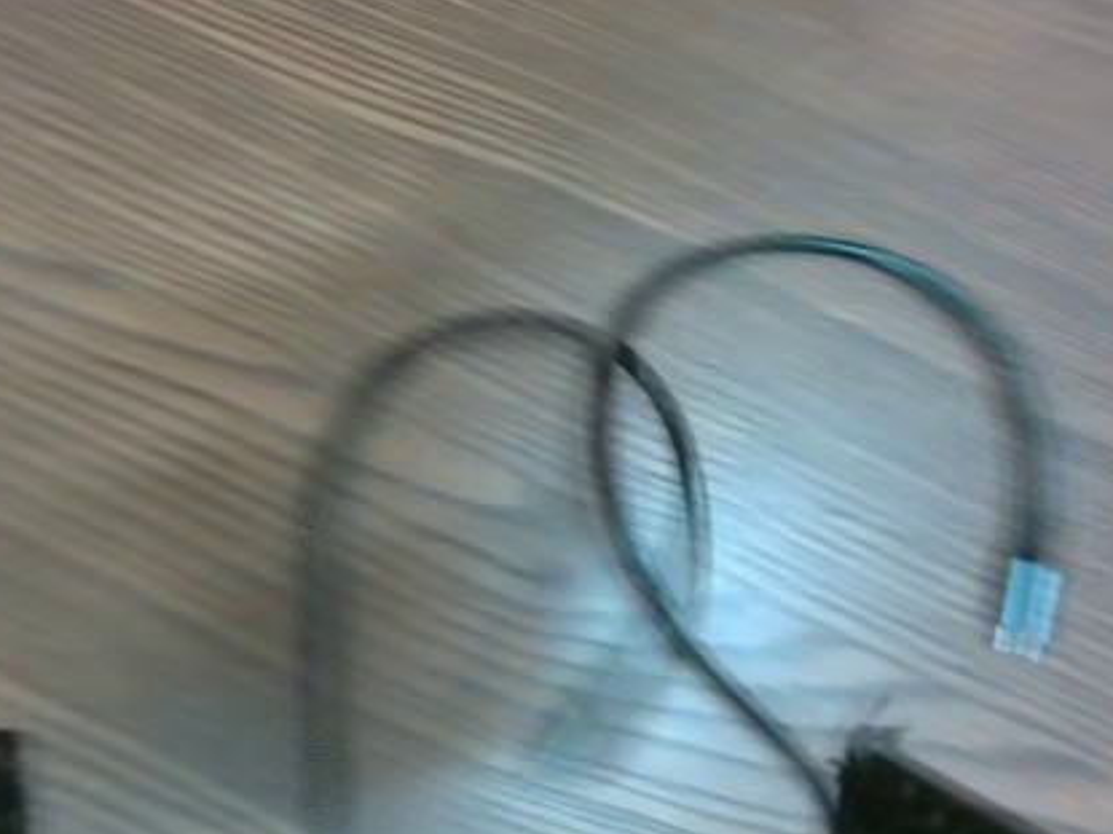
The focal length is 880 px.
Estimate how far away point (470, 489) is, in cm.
26.7
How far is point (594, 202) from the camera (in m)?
0.272
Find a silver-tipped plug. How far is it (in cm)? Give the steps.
Pixel: (1036, 583)
Endpoints: (1020, 656), (1039, 564)
Apparent size = √((1039 - 1020)² + (656 - 564)²) = 94 px
Actual size ≈ 2.9 cm
Depth = focal length · actual size / apparent size = 880 · 2.9 / 94 = 27.1 cm
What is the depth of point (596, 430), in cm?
26.8
